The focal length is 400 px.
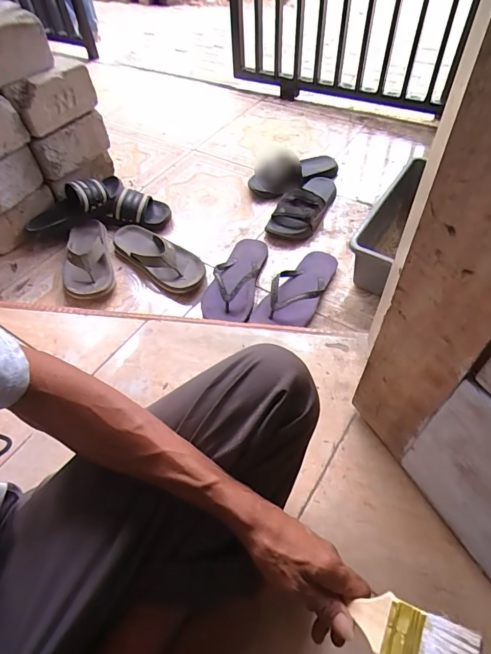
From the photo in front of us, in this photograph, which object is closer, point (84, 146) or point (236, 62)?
point (84, 146)

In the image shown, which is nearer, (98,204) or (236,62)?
(98,204)

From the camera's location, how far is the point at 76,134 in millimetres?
1018

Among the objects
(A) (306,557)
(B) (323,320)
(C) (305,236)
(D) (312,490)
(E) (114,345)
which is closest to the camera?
(A) (306,557)

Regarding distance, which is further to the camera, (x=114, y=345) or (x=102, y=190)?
(x=102, y=190)

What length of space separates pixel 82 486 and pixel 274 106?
1451mm

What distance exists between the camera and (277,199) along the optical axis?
107.2cm

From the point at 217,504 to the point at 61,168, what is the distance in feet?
3.236

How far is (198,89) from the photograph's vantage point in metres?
1.729

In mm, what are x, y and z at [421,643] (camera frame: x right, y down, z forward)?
(134, 241, 303)

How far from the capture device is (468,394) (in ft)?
1.250

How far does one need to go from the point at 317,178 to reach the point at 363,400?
0.717 metres

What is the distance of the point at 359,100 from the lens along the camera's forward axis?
1.344 metres

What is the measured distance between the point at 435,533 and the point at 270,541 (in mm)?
279

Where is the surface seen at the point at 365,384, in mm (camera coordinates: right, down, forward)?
(166, 80, 553)

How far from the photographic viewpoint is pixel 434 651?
0.972 ft

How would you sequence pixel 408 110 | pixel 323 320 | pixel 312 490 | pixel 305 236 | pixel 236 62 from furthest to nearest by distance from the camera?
pixel 236 62 > pixel 408 110 > pixel 305 236 > pixel 323 320 > pixel 312 490

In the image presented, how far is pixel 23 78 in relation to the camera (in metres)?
0.903

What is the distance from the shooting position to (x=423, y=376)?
16.93 inches

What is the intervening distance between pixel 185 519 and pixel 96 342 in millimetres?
428

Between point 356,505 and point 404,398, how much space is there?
166mm

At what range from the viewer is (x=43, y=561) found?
371 millimetres

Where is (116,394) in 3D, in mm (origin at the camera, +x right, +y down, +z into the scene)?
(-127, 66, 391)
